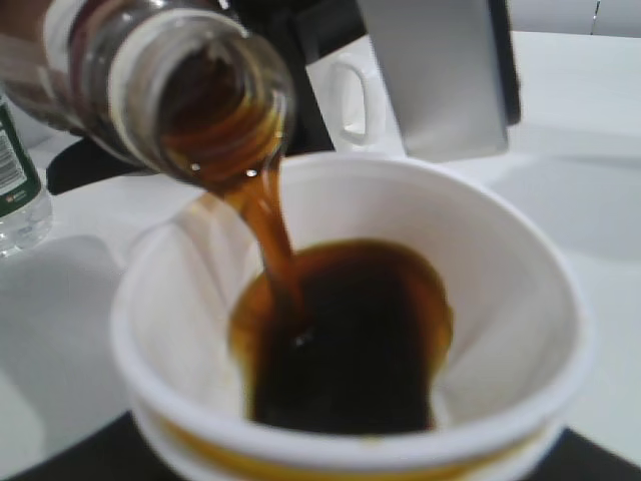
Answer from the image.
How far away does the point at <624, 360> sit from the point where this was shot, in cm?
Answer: 19.5 centimeters.
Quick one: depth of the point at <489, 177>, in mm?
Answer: 306 millimeters.
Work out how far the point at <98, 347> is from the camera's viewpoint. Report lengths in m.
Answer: 0.216 meters.
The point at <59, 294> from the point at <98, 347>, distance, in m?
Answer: 0.048 meters.
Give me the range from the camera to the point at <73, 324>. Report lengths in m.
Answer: 0.228 meters.
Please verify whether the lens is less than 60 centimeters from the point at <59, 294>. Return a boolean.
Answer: True
